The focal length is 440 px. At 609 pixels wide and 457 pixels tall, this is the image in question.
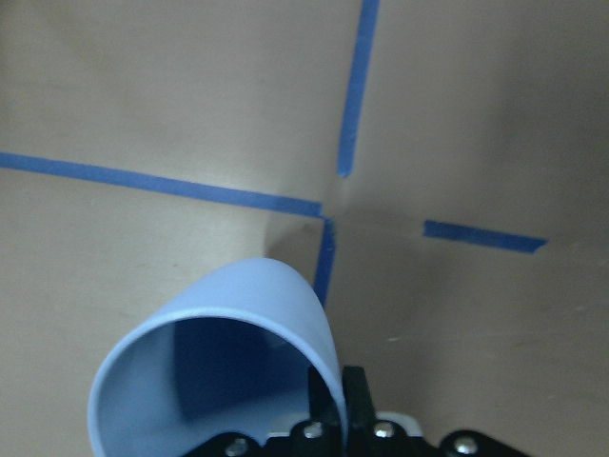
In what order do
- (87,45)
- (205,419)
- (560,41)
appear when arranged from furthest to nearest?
1. (87,45)
2. (560,41)
3. (205,419)

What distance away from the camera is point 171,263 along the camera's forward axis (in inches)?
11.28

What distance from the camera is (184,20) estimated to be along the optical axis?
26.2cm

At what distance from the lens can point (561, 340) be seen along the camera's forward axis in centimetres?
27.2

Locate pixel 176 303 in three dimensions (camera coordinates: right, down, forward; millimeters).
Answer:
(-44, 25, 148)

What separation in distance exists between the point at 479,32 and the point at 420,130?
0.06m

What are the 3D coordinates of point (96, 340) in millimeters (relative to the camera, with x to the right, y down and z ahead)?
(-145, 77, 300)

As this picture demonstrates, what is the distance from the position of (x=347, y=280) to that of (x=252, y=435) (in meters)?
0.17

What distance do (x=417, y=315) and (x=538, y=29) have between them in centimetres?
18.0

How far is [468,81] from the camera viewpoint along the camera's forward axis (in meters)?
0.25

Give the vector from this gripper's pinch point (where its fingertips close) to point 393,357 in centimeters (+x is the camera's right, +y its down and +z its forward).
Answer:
(4.3, 2.5, 12.3)

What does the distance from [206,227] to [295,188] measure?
62mm

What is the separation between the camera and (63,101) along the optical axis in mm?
276

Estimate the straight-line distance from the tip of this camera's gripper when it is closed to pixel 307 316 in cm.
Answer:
2.8

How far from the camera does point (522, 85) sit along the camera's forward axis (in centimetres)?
25.1

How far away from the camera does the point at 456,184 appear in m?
0.26

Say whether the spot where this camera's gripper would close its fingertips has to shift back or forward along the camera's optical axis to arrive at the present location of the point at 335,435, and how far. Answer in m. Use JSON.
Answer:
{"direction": "back", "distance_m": 0.038}

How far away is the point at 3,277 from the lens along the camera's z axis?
0.980ft

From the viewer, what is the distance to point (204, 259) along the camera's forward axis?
0.932 feet

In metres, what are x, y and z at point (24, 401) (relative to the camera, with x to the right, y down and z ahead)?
(-0.203, 0.124, 0.313)

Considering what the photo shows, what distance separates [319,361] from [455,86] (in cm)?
19.1

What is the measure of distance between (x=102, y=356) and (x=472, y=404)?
0.25 m

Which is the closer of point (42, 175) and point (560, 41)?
point (560, 41)

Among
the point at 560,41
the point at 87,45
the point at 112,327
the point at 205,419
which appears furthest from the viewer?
the point at 112,327

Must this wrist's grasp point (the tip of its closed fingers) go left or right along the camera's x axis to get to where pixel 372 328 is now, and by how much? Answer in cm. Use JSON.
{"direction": "right", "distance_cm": 2.9}

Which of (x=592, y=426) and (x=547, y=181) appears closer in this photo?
(x=547, y=181)

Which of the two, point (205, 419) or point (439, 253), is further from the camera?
point (439, 253)
